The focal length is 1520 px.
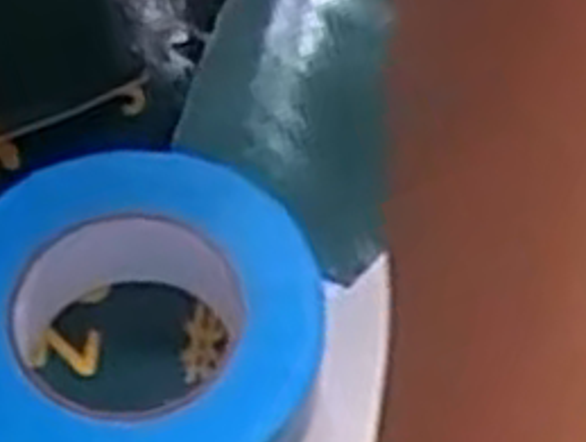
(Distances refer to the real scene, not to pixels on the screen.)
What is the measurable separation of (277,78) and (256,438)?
0.521 feet

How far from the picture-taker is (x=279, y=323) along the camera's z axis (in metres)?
0.519

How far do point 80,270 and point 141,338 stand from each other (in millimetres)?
36

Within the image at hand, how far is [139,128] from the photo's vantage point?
1.995 feet

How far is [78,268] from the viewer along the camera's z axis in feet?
1.897

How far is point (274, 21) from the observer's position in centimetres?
60.8

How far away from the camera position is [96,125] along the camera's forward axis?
62.3cm

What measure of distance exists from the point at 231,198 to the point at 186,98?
0.073 metres

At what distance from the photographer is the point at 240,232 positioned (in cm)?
53.5

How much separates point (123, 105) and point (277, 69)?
70mm

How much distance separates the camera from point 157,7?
0.622 meters

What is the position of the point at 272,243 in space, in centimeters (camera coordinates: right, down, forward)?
(-0.7, 0.8, 53.4)

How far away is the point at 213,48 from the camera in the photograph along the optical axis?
23.89 inches

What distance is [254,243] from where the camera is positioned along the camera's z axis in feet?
1.751

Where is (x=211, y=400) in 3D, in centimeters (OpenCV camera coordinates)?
(-2.7, 6.0, 50.9)

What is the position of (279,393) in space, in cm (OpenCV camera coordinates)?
(-0.4, 5.7, 50.7)
